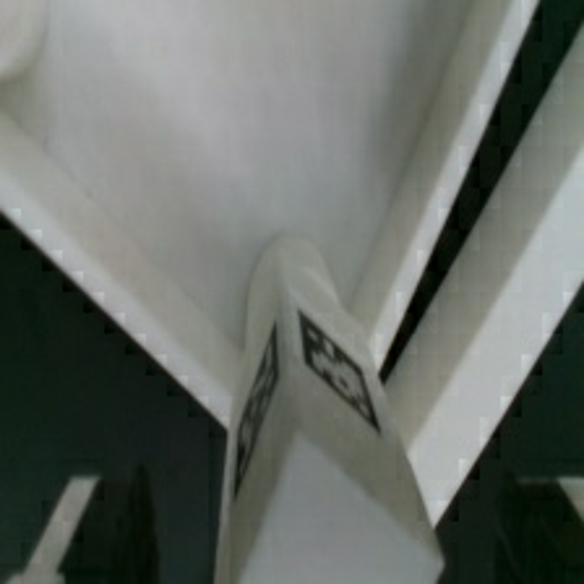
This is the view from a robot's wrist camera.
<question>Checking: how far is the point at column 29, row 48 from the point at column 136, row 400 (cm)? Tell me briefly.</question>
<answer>Roughly 7.7 cm.</answer>
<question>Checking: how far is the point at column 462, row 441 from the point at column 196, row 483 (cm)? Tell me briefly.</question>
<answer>Roughly 10.3 cm.</answer>
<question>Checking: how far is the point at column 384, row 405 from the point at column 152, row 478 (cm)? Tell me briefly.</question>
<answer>Roughly 10.8 cm.</answer>
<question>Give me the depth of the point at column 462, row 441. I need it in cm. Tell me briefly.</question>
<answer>It's about 14.2 cm away.</answer>
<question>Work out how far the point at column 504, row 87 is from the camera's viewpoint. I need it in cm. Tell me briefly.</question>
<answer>The depth is 15.1 cm.</answer>
